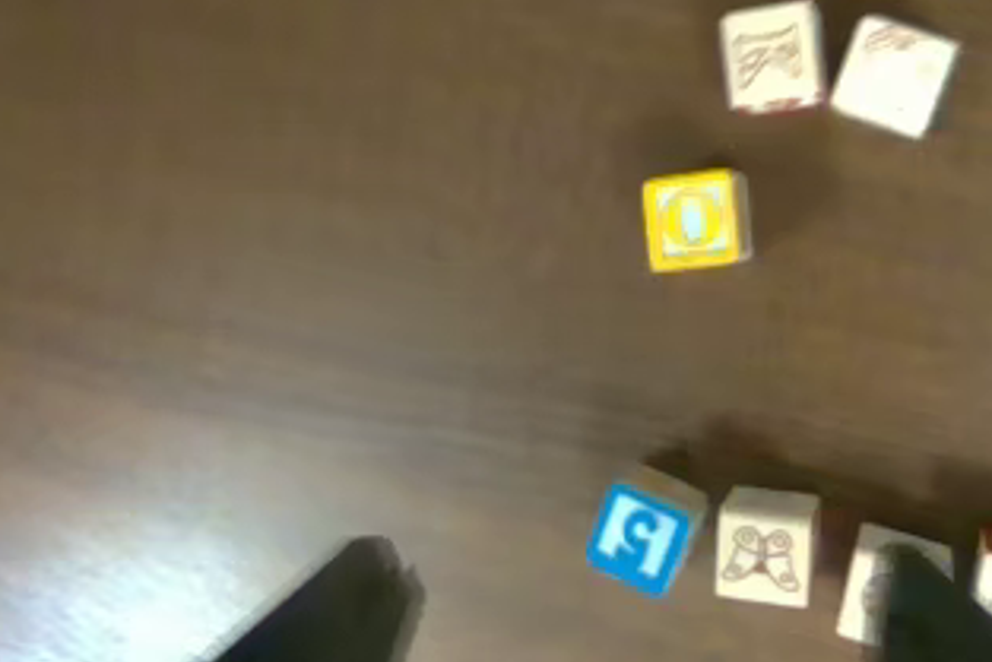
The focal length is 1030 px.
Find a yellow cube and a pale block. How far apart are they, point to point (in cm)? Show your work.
Yellow cube: pixel (695, 204), depth ≈ 34.2 cm
Pale block: pixel (768, 521), depth ≈ 33.1 cm
Difference in the image plane ≈ 10.5 cm
Depth difference = 34.2 - 33.1 = 1.1 cm
Straight-line distance = sqrt(difference in the image plane^2 + depth difference^2) = sqrt(10.5^2 + 1.1^2) = 10.6 cm
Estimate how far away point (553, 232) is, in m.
0.389
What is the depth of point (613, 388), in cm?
38.1
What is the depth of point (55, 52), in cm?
45.8
